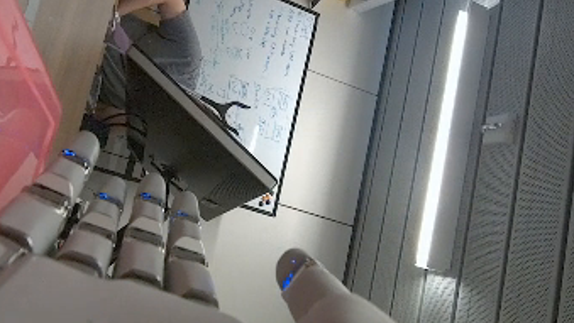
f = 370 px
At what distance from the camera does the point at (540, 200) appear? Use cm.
163.2 centimeters
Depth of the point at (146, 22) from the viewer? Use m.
1.407 meters
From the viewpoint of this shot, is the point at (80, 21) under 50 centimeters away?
yep
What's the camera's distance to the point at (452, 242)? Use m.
1.911 meters
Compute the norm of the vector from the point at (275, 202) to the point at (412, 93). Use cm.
105.2 centimeters
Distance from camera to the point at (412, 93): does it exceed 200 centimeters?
yep
